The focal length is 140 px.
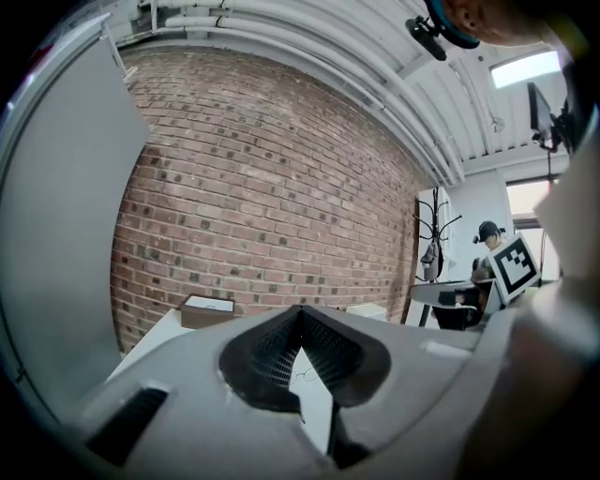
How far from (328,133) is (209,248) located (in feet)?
3.252

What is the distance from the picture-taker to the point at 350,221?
33.99 inches

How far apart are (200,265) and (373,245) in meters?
1.051

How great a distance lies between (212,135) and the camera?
1.780 feet

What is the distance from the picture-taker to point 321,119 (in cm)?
80.8

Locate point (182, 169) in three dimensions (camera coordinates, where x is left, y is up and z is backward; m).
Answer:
(0.533, 0.306, -0.494)

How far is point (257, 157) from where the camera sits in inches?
25.04

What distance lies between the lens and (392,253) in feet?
3.471

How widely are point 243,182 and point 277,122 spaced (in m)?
0.432

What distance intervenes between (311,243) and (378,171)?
0.866m

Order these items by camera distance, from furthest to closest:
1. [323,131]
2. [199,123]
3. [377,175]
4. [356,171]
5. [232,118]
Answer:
[377,175] → [356,171] → [323,131] → [232,118] → [199,123]

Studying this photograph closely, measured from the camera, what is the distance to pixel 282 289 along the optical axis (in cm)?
67.4

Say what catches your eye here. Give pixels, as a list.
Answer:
- glasses [307, 375]

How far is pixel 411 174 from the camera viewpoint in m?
1.311

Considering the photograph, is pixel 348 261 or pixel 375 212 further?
pixel 375 212

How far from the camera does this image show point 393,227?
3.526 feet

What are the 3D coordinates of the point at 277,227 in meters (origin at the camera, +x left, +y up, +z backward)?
(0.108, 0.045, -0.674)

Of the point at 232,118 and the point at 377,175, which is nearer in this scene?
the point at 232,118
